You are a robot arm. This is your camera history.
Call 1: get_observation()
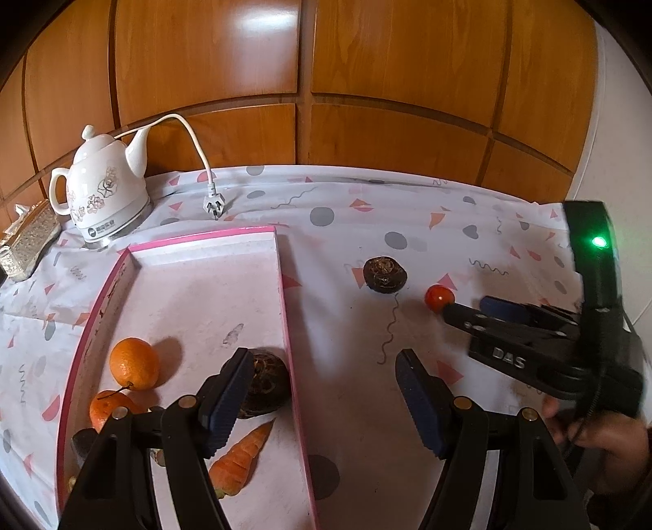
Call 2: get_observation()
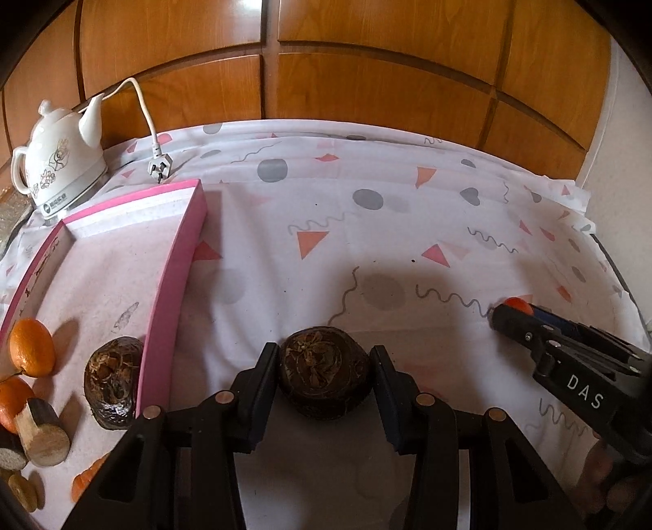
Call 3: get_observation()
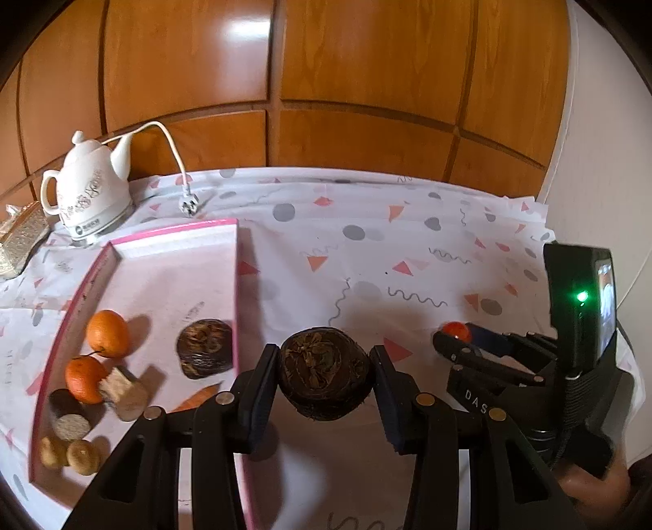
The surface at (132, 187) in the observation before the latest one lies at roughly 207 millimeters from the camera.
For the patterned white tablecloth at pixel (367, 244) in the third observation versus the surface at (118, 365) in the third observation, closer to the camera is the surface at (118, 365) in the third observation.
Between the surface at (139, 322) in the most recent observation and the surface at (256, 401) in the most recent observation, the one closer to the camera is the surface at (256, 401) in the most recent observation.
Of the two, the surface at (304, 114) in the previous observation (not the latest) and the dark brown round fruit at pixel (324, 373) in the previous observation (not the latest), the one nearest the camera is the dark brown round fruit at pixel (324, 373) in the previous observation (not the latest).
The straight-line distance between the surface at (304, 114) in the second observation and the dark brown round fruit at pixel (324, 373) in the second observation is 377 millimeters.
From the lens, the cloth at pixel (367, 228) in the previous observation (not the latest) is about 202 millimeters away.
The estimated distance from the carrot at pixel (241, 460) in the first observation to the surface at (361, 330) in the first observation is 138 millimeters.
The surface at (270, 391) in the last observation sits 90 millimeters from the camera.
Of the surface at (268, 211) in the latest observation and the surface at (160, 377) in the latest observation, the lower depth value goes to the surface at (160, 377) in the latest observation.
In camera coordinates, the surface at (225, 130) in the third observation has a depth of 377 millimeters.
